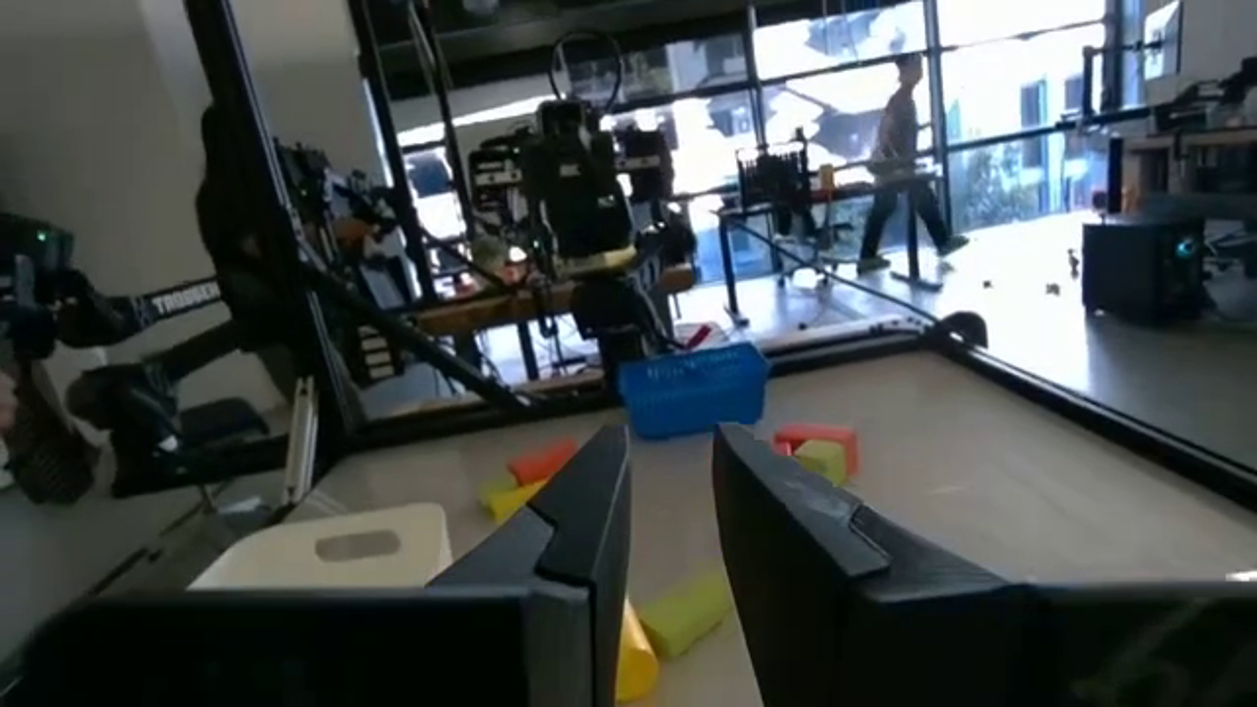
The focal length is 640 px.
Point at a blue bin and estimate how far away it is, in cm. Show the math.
Location: (692, 391)
Edge pixels: (625, 403), (767, 380)
Apparent span = √((767 - 625)² + (403 - 380)²) = 144 px
True span ≈ 14.0 cm
Distance from the camera = focal length · true span / apparent span = 640 · 14.0 / 144 = 62.2 cm
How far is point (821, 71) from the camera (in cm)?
427.2
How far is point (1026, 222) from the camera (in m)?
4.164
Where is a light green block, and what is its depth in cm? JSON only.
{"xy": [821, 454], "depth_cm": 48.1}
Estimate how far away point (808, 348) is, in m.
0.799
